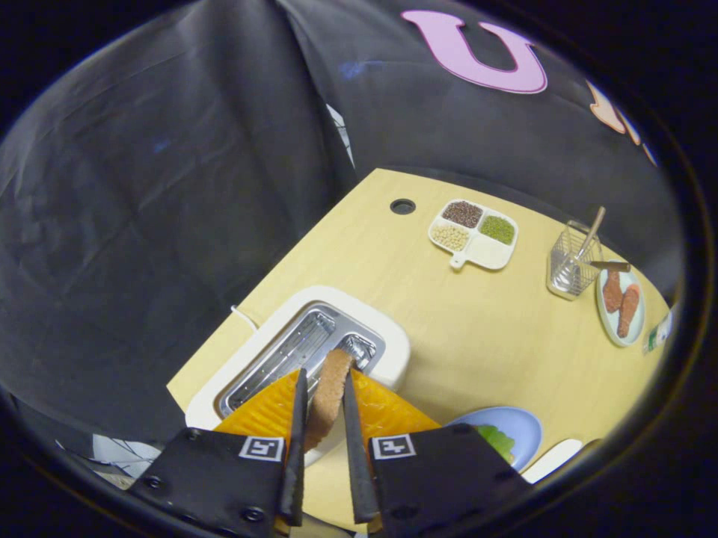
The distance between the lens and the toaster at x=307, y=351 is 19 centimetres.
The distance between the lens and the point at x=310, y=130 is 58 centimetres.
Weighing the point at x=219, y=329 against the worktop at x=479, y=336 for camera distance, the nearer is the worktop at x=479, y=336.
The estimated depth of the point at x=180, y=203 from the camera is 43 centimetres.
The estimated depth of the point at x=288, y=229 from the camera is 71 centimetres.
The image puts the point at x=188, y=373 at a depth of 34 centimetres.
